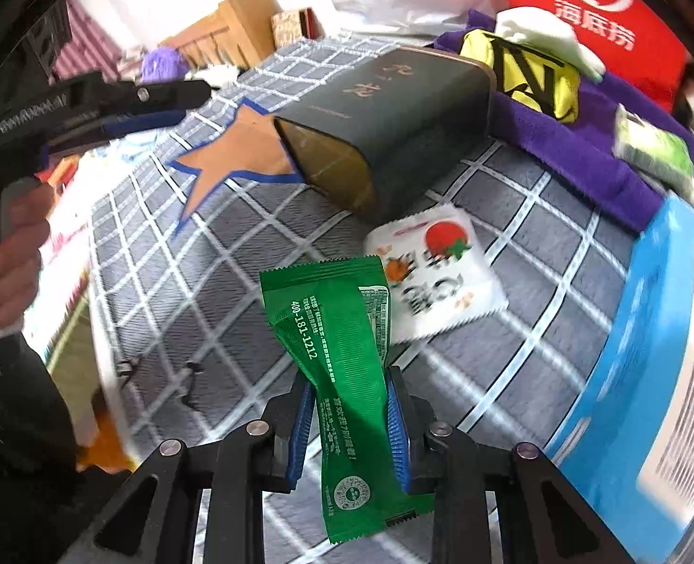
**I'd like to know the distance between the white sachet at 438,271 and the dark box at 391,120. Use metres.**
0.08 metres

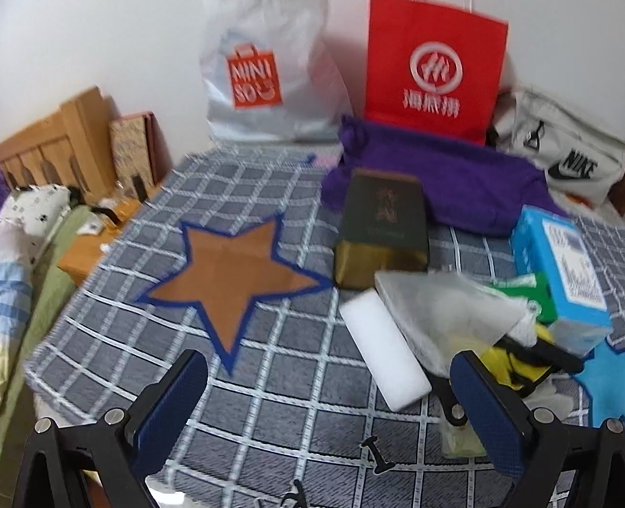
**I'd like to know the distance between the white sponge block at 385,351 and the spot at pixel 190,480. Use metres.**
0.17 metres

